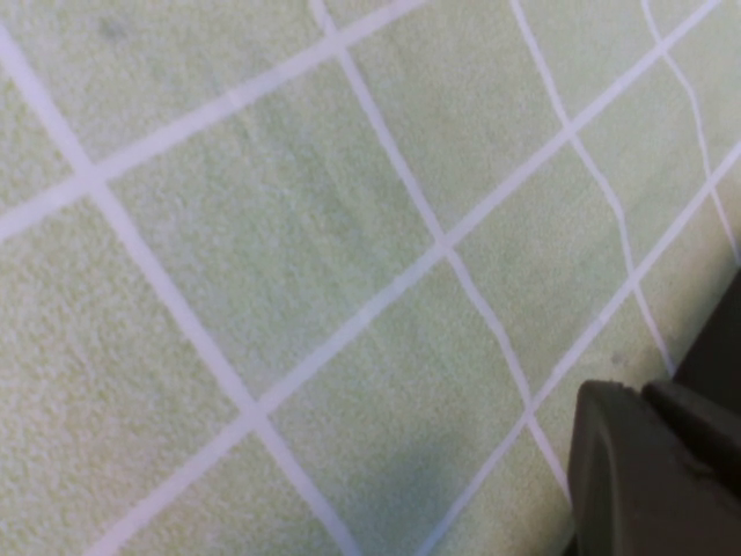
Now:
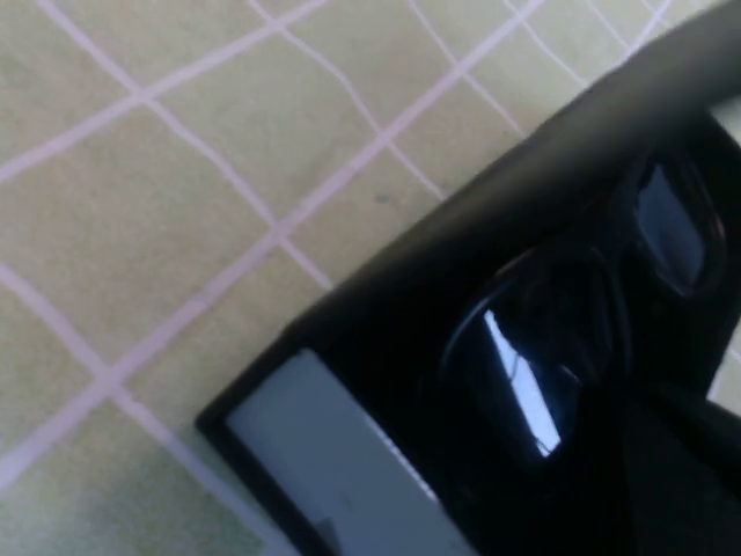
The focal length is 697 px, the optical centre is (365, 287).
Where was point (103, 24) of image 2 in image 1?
[425, 141]
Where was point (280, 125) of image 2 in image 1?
[555, 275]
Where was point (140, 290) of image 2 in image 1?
[415, 498]
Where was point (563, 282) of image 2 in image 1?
out of view
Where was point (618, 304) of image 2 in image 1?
out of view
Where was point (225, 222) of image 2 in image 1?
[492, 407]
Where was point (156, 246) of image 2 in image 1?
[435, 443]
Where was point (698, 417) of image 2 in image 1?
on the gripper
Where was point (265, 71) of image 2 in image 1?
[555, 201]
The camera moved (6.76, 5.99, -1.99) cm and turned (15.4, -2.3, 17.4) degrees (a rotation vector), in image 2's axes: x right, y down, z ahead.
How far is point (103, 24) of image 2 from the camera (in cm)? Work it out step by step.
Same point in image 1: (425, 141)
Lens distortion: small
Without the rotation = (425, 141) rotated by (-15.4, 2.3, -17.4) degrees = (434, 312)
Shift in x = 434 - 103 = 331 px
Pixels from centre = 434 - 365 = 69 px
Depth = (focal length * move right - pixels from centre * move ahead) / shift = (697 * 6.76 - 69 * (-1.99)) / 331 = (4711.72 - (-137.31)) / 331 = 4849.03 / 331 = 14.6 cm
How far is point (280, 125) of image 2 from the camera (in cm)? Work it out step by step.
Same point in image 1: (555, 275)
Lens distortion: small
Without the rotation = (555, 275) rotated by (-15.4, 2.3, -17.4) degrees = (606, 400)
Shift in x = 606 - 280 = 326 px
Pixels from centre = 606 - 365 = 241 px
Depth = (focal length * move right - pixels from centre * move ahead) / shift = (697 * 6.76 - 241 * (-1.99)) / 326 = (4711.72 - (-479.59)) / 326 = 5191.31 / 326 = 15.9 cm
